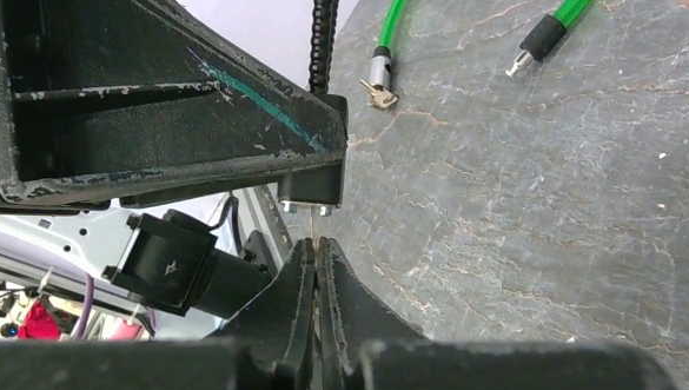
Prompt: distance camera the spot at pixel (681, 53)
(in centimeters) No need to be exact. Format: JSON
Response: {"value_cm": 26}

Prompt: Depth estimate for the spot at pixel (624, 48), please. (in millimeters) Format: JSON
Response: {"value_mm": 286}

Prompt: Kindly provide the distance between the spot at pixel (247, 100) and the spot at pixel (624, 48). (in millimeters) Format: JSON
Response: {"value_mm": 244}

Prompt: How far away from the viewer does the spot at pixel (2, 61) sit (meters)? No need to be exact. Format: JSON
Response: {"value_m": 0.11}

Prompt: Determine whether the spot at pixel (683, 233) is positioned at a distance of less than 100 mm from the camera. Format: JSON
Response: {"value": false}

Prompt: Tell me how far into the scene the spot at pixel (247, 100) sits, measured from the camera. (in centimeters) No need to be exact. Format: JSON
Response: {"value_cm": 13}

